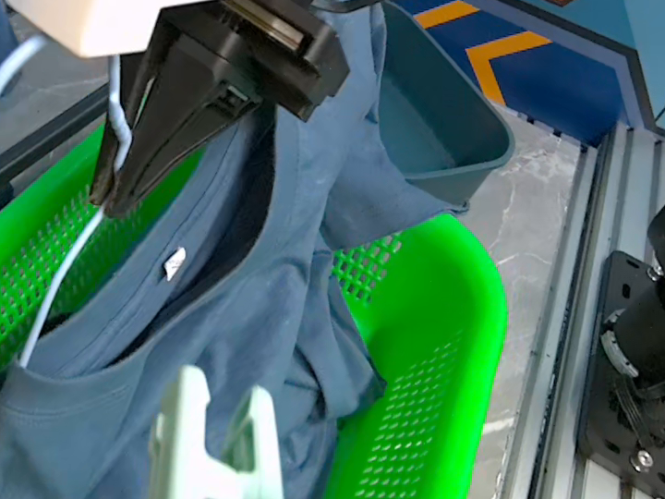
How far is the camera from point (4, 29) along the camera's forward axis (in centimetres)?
14.6

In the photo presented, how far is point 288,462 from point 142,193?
198mm

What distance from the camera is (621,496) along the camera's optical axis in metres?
0.47

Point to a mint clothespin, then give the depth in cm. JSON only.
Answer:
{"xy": [213, 477], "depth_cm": 9.8}

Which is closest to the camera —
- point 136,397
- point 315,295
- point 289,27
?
point 289,27

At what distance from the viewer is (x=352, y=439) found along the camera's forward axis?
1.321 feet

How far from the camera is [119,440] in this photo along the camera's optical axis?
0.30m

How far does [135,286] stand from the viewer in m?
0.31

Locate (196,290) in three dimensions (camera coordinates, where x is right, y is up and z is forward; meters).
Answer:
(-0.075, -0.020, 0.330)

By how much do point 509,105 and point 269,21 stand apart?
0.64 m

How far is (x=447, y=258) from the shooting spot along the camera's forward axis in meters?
0.41

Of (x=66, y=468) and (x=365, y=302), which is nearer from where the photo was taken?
(x=66, y=468)

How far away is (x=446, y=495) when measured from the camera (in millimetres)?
303

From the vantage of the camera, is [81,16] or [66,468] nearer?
[81,16]

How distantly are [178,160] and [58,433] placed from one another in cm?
12.8

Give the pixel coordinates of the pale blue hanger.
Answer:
(56, 290)

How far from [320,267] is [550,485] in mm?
198

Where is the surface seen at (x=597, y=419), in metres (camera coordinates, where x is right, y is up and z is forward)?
(0.175, -0.107, 0.483)

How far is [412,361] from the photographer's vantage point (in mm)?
422
